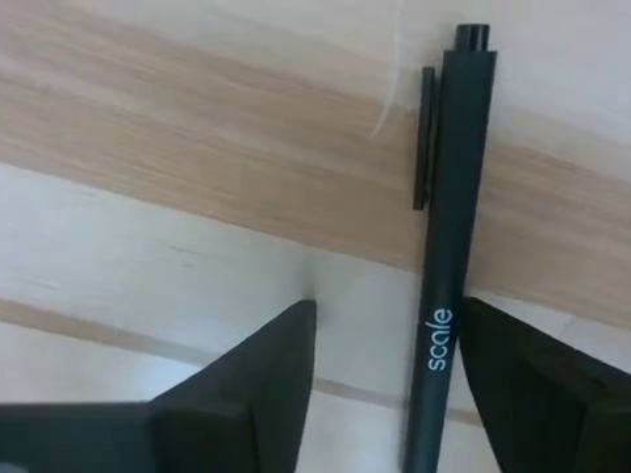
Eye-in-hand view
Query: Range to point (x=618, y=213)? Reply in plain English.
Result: Around 8.8 cm.
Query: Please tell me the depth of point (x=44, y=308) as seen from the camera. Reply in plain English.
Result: 10.1 cm or so.
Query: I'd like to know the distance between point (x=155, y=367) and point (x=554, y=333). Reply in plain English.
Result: They're about 10.0 cm apart.
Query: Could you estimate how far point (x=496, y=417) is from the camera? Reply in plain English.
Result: Looks like 8.2 cm.
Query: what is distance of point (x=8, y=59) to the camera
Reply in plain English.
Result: 8.0 cm.
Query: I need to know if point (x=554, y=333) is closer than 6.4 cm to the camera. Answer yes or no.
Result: No.
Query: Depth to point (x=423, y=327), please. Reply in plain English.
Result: About 9.5 cm from the camera.
